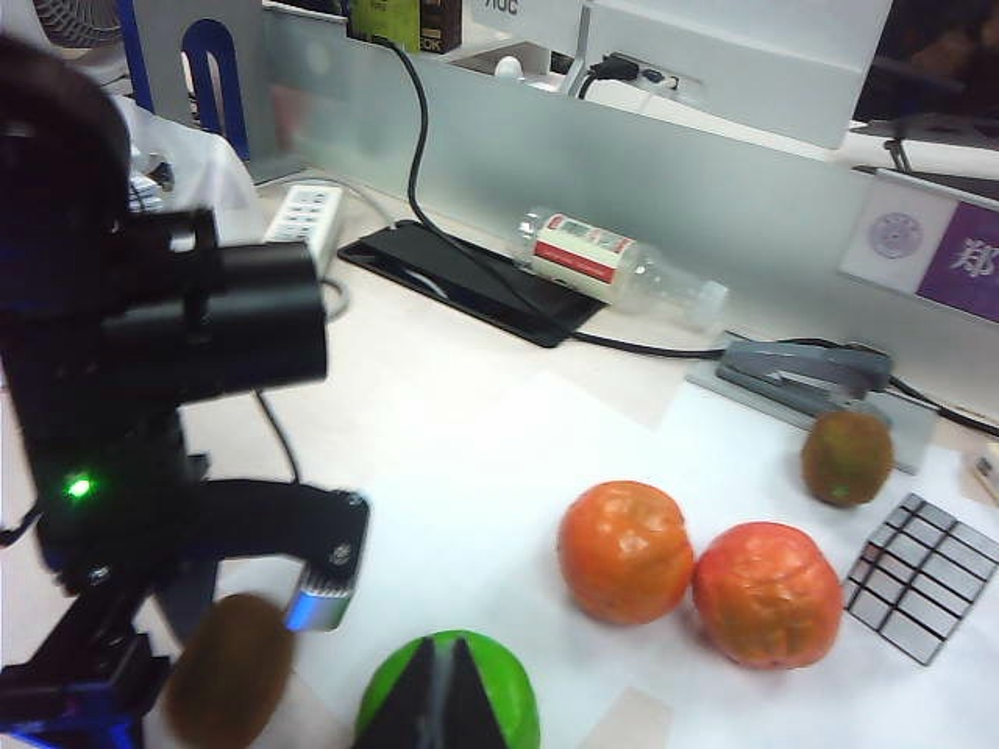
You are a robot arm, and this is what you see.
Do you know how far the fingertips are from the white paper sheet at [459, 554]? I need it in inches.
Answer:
13.8
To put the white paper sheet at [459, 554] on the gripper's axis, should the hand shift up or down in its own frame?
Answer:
down
